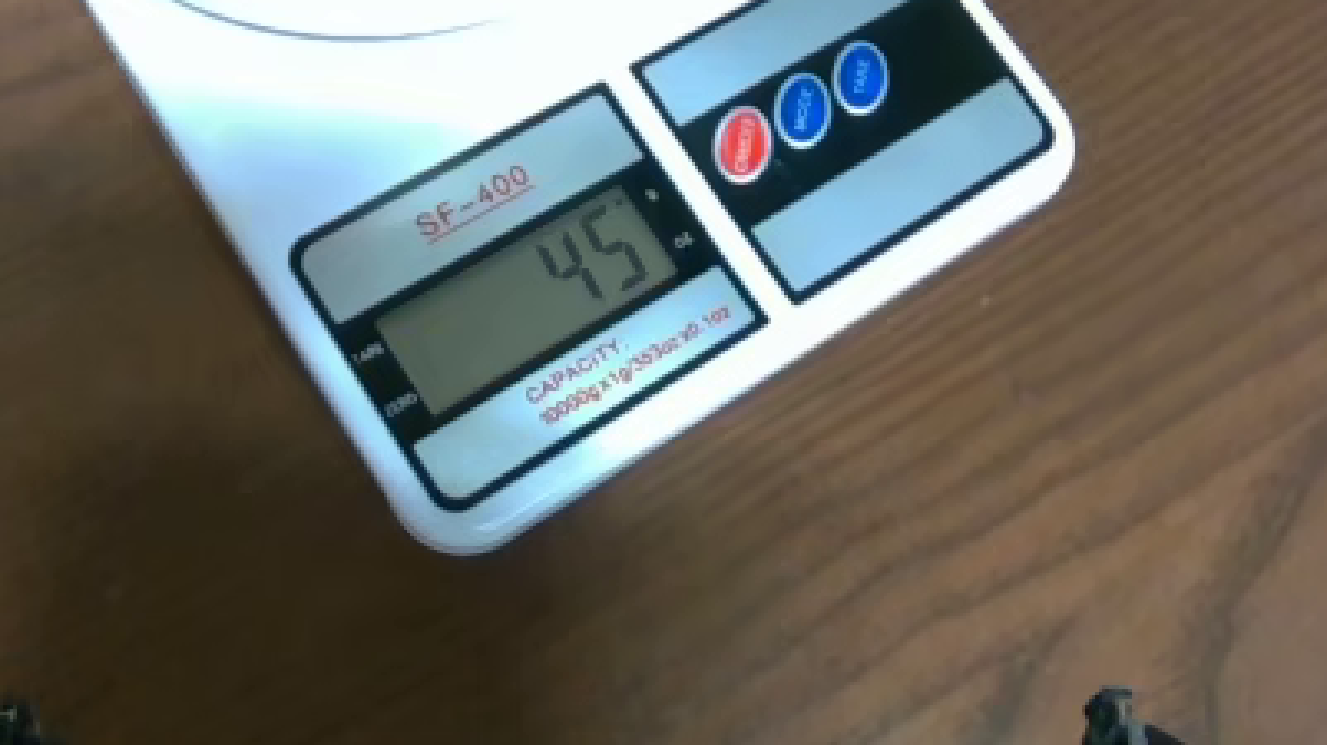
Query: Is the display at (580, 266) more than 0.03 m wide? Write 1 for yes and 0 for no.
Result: 0
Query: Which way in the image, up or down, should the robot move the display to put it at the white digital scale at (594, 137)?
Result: up
